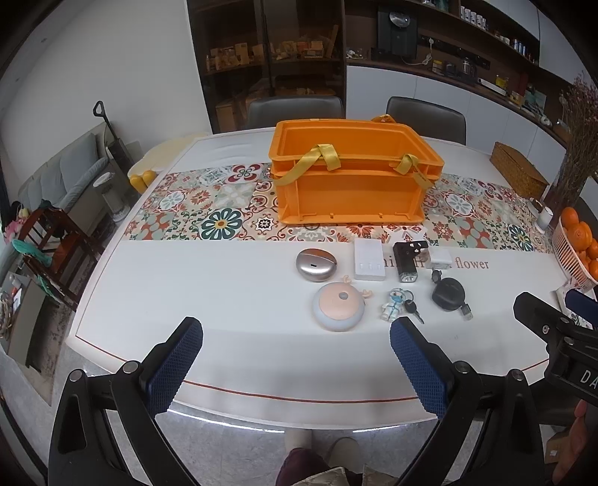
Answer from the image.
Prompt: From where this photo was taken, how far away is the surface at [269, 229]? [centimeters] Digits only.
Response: 43.0

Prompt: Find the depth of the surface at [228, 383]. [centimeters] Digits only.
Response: 25.8

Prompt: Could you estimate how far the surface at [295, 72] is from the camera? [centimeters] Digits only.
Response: 134.6

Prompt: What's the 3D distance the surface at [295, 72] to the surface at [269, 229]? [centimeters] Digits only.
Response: 162.1

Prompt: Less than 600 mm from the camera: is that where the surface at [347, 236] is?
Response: Yes

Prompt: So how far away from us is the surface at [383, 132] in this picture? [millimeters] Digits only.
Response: 428

